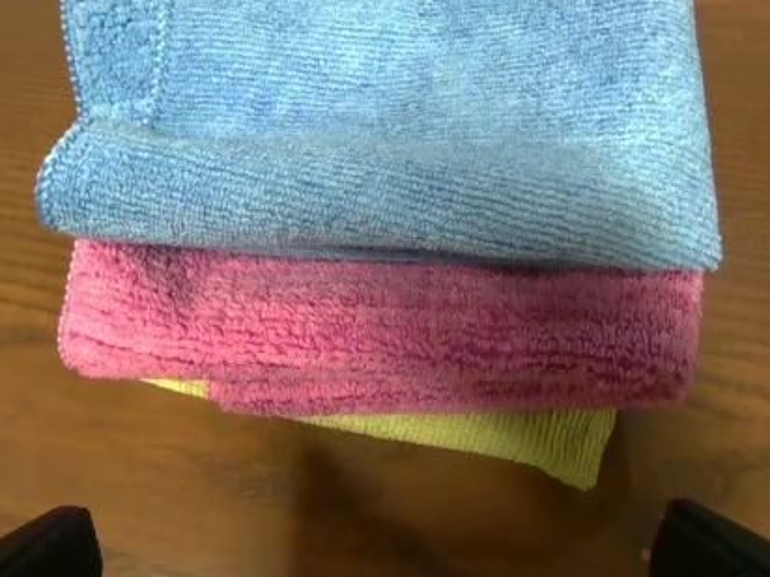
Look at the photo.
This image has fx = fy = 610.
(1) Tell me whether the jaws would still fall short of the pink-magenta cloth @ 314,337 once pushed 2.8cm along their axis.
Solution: yes
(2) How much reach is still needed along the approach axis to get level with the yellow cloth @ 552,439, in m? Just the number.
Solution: 0.061
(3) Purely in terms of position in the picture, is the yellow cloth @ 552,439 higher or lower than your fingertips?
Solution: higher
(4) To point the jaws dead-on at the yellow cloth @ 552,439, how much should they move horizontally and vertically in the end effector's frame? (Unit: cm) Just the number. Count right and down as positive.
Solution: 5.1, 2.9
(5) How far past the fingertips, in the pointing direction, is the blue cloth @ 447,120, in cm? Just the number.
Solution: 7.5
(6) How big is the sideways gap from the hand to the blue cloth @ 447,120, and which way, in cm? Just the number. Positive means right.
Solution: 2.0
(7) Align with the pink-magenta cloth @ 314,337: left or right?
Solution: left
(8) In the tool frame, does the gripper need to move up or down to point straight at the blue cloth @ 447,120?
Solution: up
